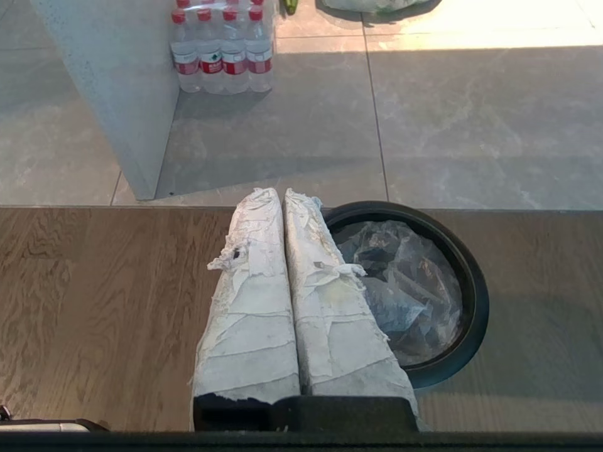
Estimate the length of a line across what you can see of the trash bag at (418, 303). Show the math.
Actual size ≈ 15.3 cm
Endpoints: (376, 221), (443, 351)
Size in pixels = √((443 − 376)² + (351 − 221)²) = 146 px
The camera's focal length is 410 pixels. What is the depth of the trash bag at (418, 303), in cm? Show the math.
Distance = focal length × actual size / size in pixels = 410 × 15.3 / 146 = 43.0 cm
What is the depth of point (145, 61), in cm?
84.8
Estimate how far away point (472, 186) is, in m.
0.881
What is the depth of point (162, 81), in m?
0.958
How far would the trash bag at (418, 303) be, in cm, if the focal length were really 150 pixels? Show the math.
Distance = focal length × actual size / size in pixels = 150 × 15.3 / 146 = 15.7 cm
